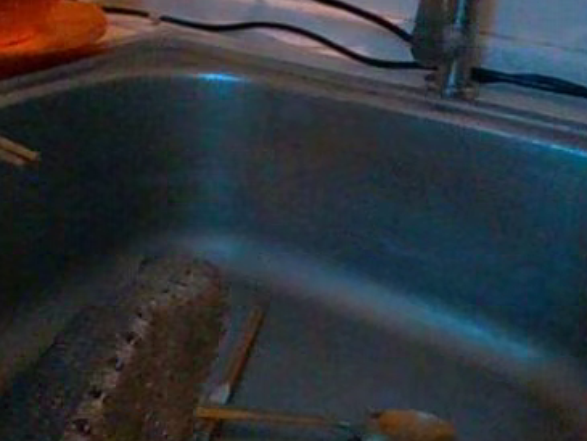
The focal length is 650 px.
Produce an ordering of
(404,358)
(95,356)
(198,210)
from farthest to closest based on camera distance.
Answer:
(198,210)
(404,358)
(95,356)

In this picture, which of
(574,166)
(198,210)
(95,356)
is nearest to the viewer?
(95,356)

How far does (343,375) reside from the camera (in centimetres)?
46.3

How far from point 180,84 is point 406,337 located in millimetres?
260

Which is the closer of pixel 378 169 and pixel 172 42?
pixel 378 169

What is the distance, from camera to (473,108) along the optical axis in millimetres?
446

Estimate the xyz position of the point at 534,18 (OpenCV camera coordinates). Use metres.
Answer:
(0.186, -0.156, 0.480)

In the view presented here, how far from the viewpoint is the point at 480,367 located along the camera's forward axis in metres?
0.46

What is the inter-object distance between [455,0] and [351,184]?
15.3 cm

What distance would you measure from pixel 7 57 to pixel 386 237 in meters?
0.29

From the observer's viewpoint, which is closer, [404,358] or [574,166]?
[574,166]

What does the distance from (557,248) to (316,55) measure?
0.26 meters

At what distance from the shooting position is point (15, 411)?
2.57 inches

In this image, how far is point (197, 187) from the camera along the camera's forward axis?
53.8 cm

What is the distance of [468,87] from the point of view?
479 millimetres

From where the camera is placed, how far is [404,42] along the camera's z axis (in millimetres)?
516

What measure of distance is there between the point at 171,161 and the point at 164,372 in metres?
0.46

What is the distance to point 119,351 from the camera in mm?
71

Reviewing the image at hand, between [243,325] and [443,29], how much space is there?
10.36 inches

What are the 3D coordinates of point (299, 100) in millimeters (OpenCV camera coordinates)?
(6, -91, 492)

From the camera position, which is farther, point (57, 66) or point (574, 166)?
point (57, 66)

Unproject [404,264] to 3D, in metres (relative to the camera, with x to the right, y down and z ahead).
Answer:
(0.086, 0.034, 0.491)

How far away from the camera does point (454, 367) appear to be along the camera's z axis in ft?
1.51
